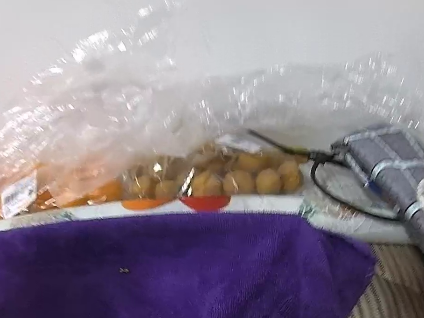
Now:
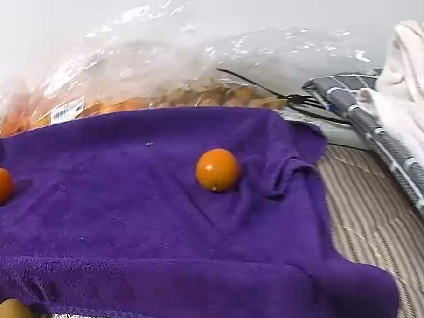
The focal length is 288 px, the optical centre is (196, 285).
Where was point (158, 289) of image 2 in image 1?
out of view
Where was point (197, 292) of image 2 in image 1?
out of view
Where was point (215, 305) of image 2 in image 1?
out of view
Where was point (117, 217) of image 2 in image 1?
out of view
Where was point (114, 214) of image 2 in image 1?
out of view
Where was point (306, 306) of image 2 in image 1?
out of view
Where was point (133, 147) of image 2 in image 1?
[104, 276]
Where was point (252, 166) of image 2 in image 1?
out of view
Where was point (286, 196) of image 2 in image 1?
out of view
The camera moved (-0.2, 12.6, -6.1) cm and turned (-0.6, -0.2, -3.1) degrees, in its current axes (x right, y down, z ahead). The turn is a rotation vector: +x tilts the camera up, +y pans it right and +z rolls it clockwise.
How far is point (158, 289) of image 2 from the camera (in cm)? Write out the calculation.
In image 1: out of view, so can't triangulate
Depth by eye ≈ 13.1 cm
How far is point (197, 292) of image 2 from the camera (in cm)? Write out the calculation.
In image 1: out of view, so can't triangulate
Depth by eye ≈ 12.7 cm
